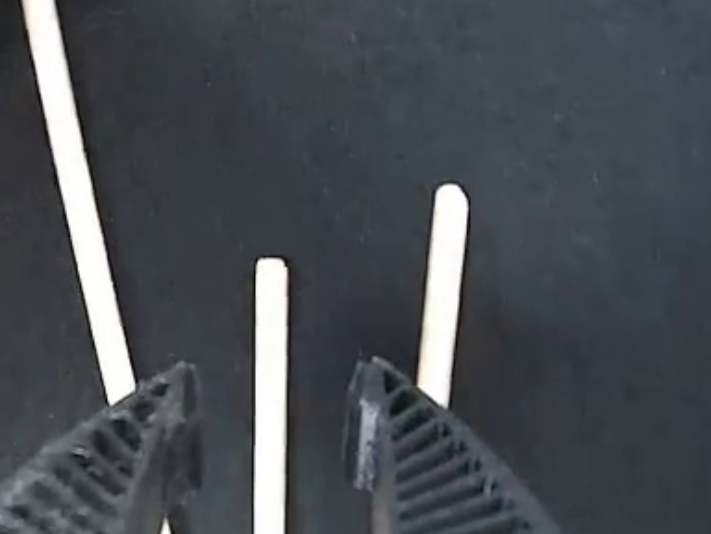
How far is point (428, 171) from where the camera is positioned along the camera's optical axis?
181 mm

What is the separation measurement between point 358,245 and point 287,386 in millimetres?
33

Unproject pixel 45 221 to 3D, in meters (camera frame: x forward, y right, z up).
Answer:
(0.171, -0.065, 0.010)

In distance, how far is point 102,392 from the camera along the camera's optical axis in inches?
6.47

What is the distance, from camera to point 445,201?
18.0 cm

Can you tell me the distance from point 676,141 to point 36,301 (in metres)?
0.14

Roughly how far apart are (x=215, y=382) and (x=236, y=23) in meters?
0.08

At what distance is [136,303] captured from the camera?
0.555 ft

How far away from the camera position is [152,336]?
0.551 feet

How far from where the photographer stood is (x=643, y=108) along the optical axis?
18.8 centimetres

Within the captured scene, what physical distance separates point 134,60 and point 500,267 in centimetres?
9.0

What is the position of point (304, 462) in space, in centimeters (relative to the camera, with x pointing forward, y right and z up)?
(16.6, -1.0, -3.9)

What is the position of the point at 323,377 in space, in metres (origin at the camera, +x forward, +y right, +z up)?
(0.169, -0.006, -0.022)

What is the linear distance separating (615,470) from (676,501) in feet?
0.04

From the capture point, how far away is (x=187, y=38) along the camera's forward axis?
0.18 meters

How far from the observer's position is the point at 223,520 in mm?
162

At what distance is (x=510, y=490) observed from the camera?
106mm

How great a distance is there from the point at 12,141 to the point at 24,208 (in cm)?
1.5
